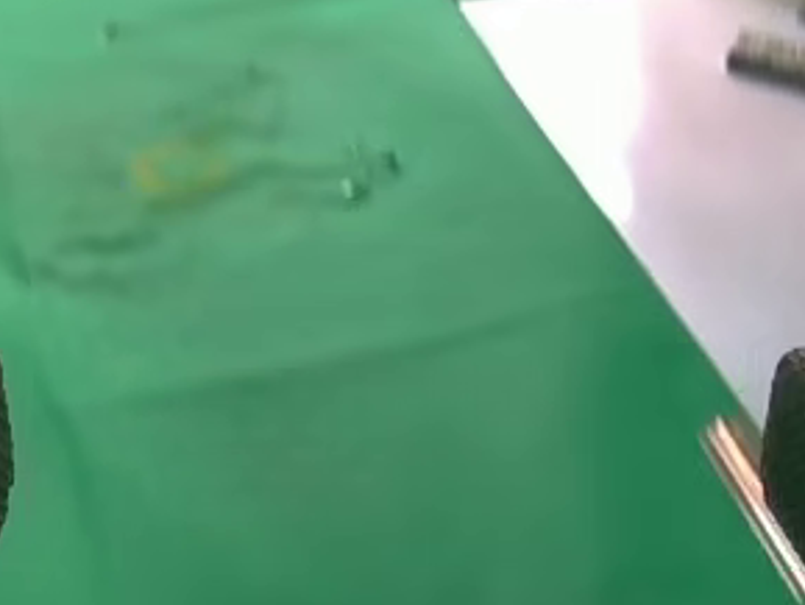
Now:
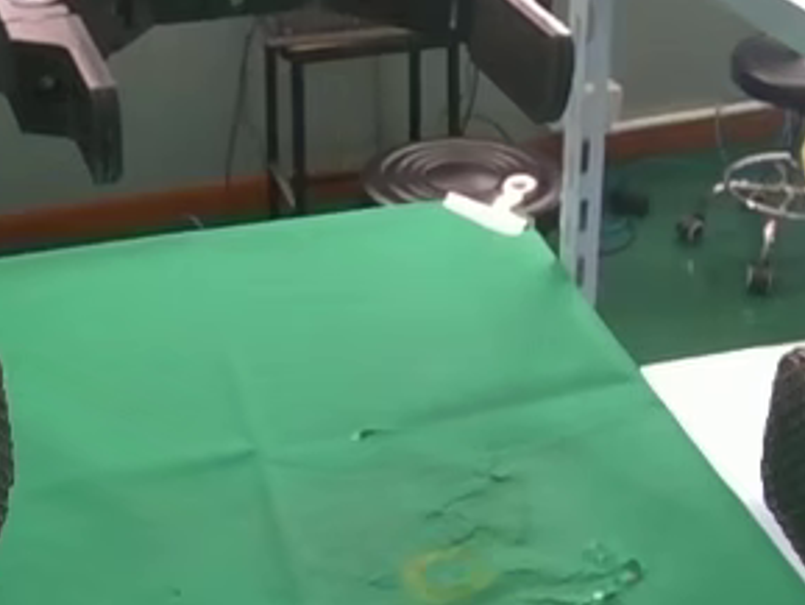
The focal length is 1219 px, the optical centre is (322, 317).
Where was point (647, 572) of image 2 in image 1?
[405, 165]
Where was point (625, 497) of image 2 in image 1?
[395, 96]
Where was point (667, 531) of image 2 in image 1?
[436, 129]
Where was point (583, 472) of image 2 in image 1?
[353, 72]
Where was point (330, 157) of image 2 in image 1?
out of view
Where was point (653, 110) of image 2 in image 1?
out of view
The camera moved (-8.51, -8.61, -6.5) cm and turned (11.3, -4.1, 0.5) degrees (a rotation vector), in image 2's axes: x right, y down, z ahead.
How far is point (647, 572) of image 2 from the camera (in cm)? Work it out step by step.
In image 1: (405, 165)
Lens distortion: small
Without the rotation = (405, 165) rotated by (-11.3, 4.1, -0.5) degrees = (493, 405)
Shift in y = 405 − 572 = -167 px
Pixels from centre = 405 − 317 = 88 px
Depth = (focal length × move down − pixels from centre × move ahead) ÷ shift = (1219 × (-8.61) − 88 × (-6.5)) ÷ (-167) = (-10495.59 − (-572)) ÷ (-167) = -9923.59 ÷ (-167) = 59.4 cm
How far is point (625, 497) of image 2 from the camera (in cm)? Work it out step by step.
In image 1: (395, 96)
Lens distortion: small
Without the rotation = (395, 96) rotated by (-11.3, 4.1, -0.5) degrees = (481, 337)
Shift in y = 337 − 497 = -160 px
Pixels from centre = 337 − 317 = 20 px
Depth = (focal length × move down − pixels from centre × move ahead) ÷ shift = (1219 × (-8.61) − 20 × (-6.5)) ÷ (-160) = (-10495.59 − (-130)) ÷ (-160) = -10365.59 ÷ (-160) = 64.8 cm
